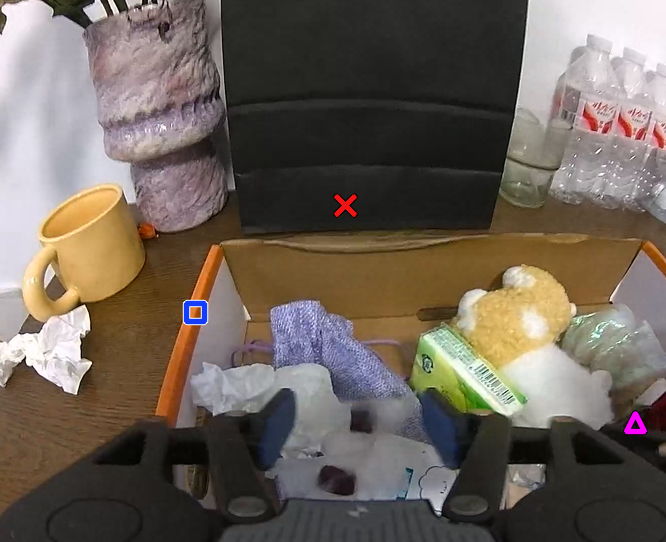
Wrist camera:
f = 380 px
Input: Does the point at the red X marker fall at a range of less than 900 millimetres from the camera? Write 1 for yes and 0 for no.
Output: 1
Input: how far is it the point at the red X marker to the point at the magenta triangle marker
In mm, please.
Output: 303 millimetres
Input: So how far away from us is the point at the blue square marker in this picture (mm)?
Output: 188 millimetres
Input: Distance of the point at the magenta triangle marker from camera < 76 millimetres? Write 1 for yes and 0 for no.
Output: 0
